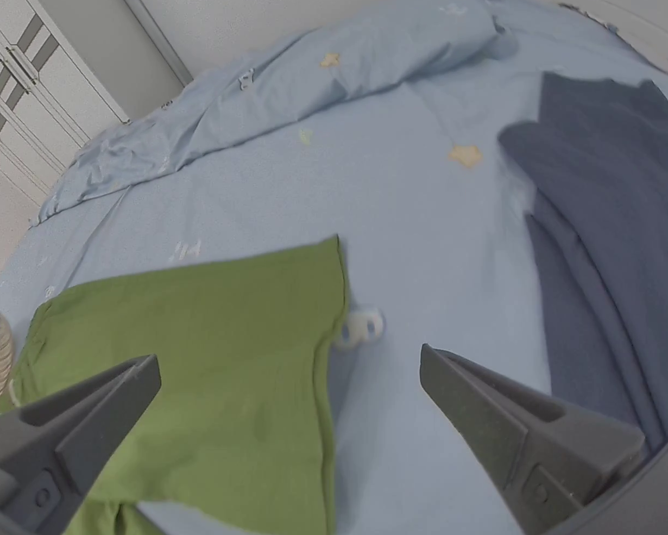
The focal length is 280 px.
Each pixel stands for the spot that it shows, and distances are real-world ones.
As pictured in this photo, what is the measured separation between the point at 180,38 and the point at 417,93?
1.455 m

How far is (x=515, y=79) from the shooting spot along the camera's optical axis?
290 millimetres

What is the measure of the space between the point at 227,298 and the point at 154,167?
1.365ft

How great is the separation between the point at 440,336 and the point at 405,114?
0.271 m

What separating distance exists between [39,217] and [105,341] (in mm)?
1041

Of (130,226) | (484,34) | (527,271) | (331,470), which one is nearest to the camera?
(331,470)

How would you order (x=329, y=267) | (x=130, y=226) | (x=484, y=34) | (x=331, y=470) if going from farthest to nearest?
(x=130, y=226) → (x=484, y=34) → (x=329, y=267) → (x=331, y=470)

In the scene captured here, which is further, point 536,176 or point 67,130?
point 67,130

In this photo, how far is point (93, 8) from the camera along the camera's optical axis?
0.609 m

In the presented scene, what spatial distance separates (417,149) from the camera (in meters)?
0.283

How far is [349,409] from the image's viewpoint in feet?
0.590

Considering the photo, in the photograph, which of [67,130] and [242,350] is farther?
[67,130]

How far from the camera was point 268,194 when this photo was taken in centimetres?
32.4

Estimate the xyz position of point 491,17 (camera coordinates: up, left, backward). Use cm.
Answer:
(35.5, -26.0, -30.0)

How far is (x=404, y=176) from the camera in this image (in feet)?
0.881

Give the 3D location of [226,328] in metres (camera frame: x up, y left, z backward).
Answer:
(-0.055, 0.091, -0.232)

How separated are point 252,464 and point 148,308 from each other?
201 mm

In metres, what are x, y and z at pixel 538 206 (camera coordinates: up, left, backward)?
(0.040, -0.161, -0.195)

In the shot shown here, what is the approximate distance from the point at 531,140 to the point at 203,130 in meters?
0.489

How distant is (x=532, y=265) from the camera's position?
185 mm

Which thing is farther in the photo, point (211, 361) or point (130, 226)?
point (130, 226)

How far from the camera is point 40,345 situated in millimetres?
273

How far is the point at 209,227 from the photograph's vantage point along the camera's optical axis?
1.069ft
